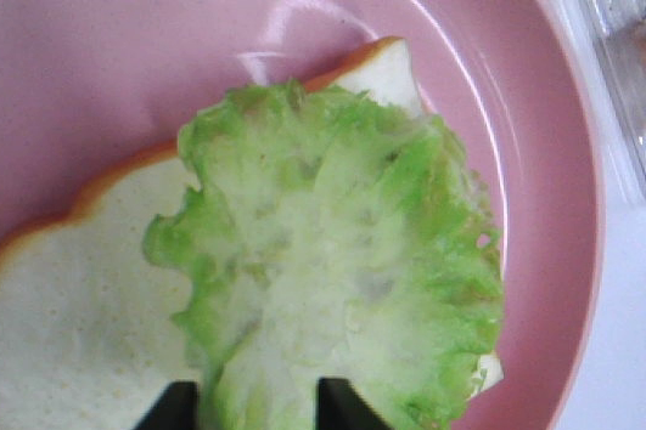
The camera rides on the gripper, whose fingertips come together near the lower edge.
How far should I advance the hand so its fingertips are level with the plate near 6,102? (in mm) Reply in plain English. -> For the fingertips to be even with the plate near 6,102, the arm must advance 43 millimeters.
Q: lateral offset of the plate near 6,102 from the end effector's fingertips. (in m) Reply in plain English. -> The lateral shift required before the jaws line up with the plate near 6,102 is 0.056 meters left.
